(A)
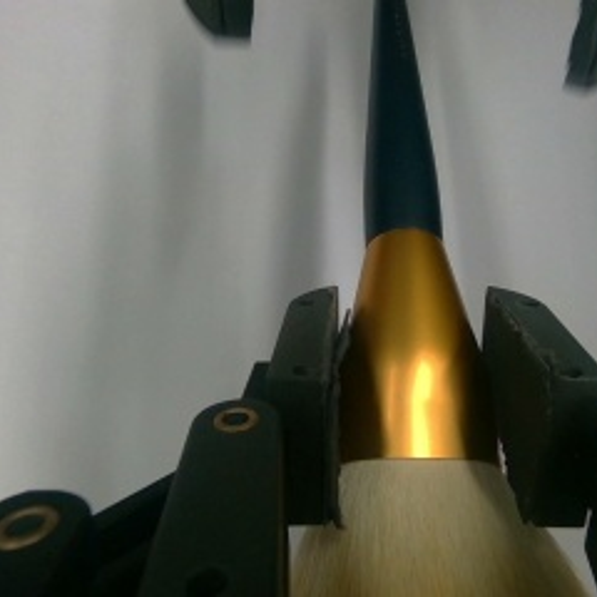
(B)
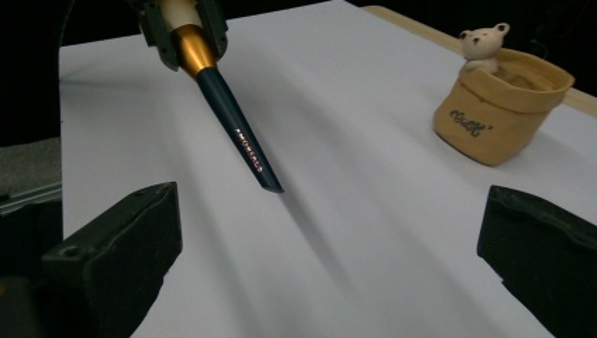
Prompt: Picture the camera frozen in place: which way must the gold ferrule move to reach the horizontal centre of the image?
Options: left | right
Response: right

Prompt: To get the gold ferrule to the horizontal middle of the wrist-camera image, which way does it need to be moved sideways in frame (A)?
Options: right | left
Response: left

